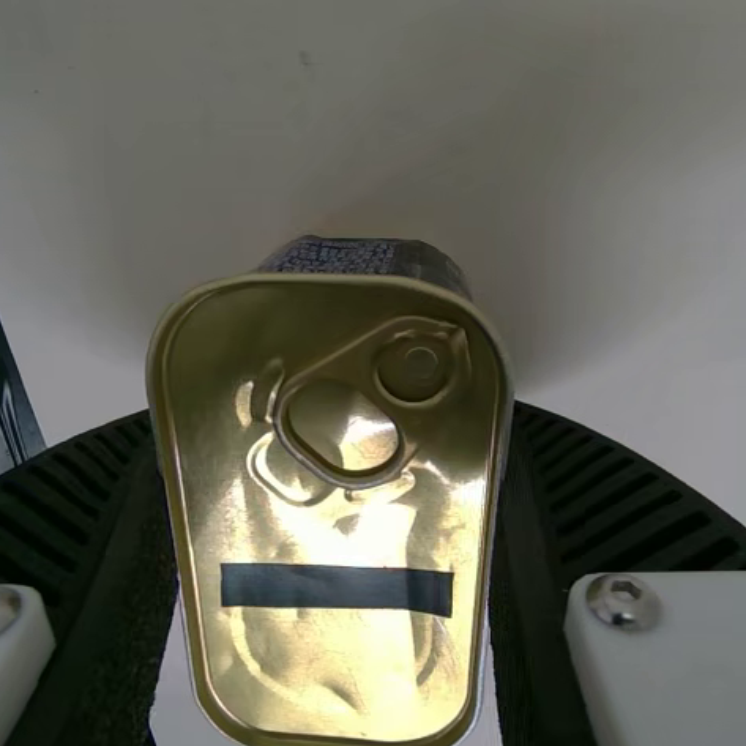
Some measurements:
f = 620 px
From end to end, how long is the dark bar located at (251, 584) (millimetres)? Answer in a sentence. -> Lengthwise, the dark bar located at (251, 584) comes in at around 43 mm.
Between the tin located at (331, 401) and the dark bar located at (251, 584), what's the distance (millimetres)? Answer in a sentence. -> The distance of the tin located at (331, 401) from the dark bar located at (251, 584) is about 42 mm.
